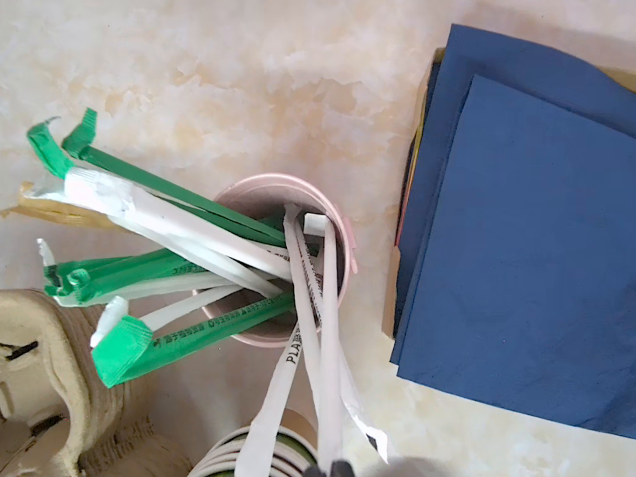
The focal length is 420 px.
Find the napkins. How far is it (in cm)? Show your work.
Location: (558, 278)
Edges: (535, 416), (610, 79)
Size in pixels = sqrt((610 - 535)**2 + (416 - 79)**2) = 345 px
True size ~ 23.4 cm
Depth = focal length * true size / size in pixels = 420 * 23.4 / 345 = 28.5 cm
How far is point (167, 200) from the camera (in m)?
0.20
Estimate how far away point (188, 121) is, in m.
0.37
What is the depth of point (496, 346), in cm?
28.4
